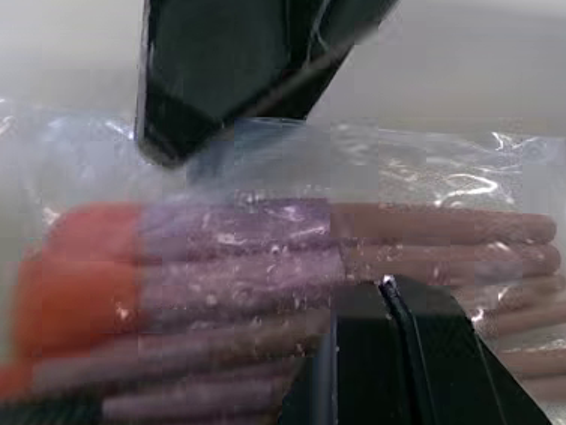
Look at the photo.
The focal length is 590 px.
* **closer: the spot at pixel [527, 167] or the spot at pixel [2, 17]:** the spot at pixel [527, 167]
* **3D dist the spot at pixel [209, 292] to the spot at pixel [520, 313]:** 6cm
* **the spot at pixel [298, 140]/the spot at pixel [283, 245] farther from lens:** the spot at pixel [298, 140]
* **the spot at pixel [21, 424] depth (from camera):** 9cm
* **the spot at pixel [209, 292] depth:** 10cm
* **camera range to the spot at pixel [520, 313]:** 10cm
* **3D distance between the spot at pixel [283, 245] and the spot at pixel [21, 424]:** 5cm
